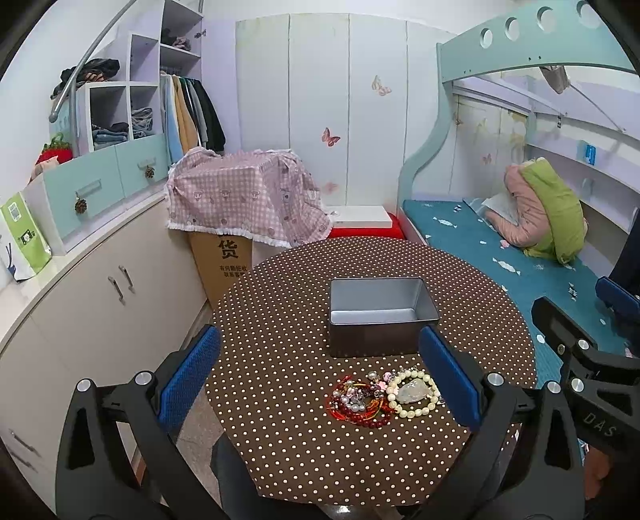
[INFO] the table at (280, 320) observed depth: 38.6 cm.
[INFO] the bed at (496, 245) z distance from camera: 112.6 cm.
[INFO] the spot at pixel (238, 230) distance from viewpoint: 108.0 cm.
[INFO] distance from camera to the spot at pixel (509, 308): 36.2 cm.
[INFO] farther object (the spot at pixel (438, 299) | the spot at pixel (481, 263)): The spot at pixel (481, 263).
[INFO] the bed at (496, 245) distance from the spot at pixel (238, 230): 137.3 cm.
